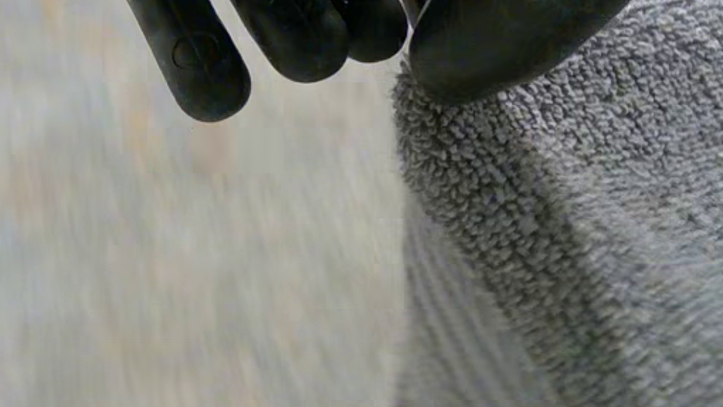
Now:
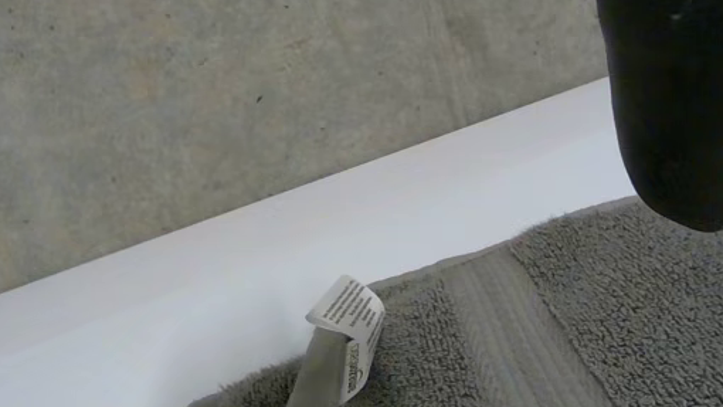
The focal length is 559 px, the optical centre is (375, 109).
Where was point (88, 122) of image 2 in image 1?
out of view
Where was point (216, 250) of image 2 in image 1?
out of view
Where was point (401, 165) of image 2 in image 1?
out of view
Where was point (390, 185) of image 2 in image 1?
out of view
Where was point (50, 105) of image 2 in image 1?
out of view
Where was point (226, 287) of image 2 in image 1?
out of view
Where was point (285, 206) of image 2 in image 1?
out of view
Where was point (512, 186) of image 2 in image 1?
out of view
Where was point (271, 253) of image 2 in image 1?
out of view
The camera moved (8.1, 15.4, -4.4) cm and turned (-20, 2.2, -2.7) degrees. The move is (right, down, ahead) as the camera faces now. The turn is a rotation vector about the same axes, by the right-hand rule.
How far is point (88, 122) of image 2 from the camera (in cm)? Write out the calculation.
Same point in image 1: out of view, so can't triangulate
Depth ≈ 52.2 cm
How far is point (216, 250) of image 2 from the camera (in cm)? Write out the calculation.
Same point in image 1: out of view, so can't triangulate
Depth ≈ 46.6 cm
